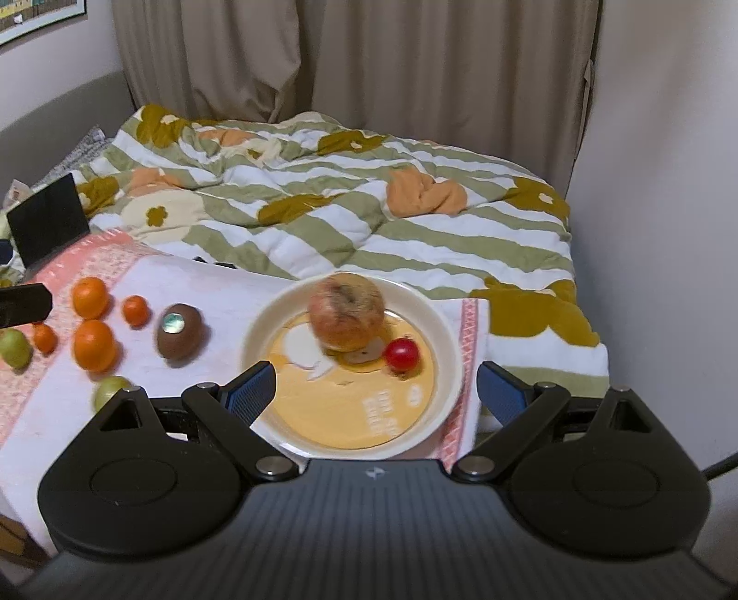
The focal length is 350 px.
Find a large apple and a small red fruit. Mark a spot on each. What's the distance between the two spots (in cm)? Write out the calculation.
Large apple: at (346, 319), depth ≈ 28.5 cm
Small red fruit: at (402, 354), depth ≈ 30.0 cm
Offset across the image ≈ 5.9 cm
Depth offset = 30.0 − 28.5 = 1.5 cm
Total distance = √(offset across the image² + depth offset²) = √(5.9² + 1.5²) = 6.1 cm
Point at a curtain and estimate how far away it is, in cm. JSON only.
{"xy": [369, 56], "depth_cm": 114.2}
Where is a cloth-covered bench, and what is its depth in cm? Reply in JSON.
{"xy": [222, 296], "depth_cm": 37.6}
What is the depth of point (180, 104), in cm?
131.5
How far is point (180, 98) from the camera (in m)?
1.293
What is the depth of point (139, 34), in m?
1.046
